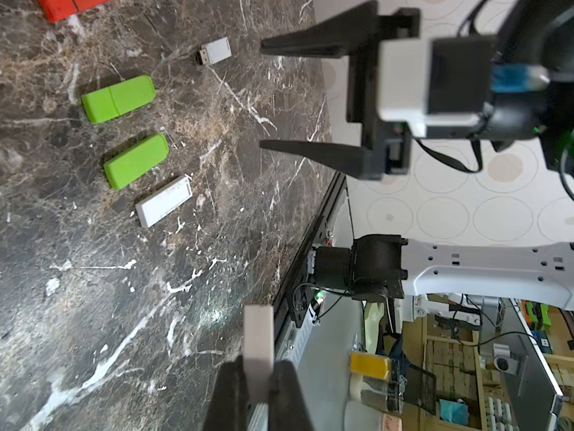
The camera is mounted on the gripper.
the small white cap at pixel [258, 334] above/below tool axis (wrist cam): Up: 1.4cm.
